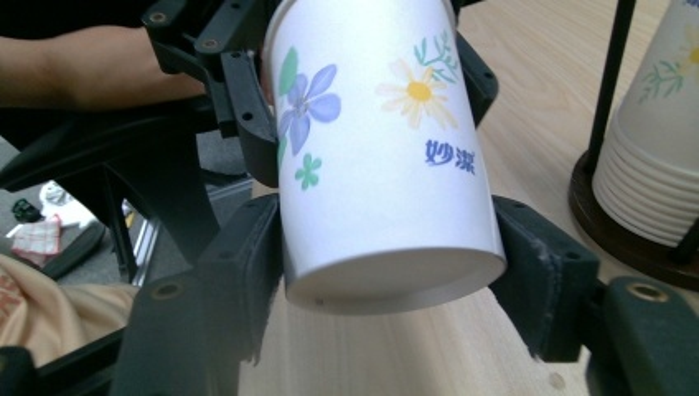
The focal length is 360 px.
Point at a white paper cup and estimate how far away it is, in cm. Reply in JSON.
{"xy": [394, 249], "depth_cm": 6.1}
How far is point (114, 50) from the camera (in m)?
0.298
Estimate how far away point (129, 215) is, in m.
1.440
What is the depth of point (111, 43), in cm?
29.8
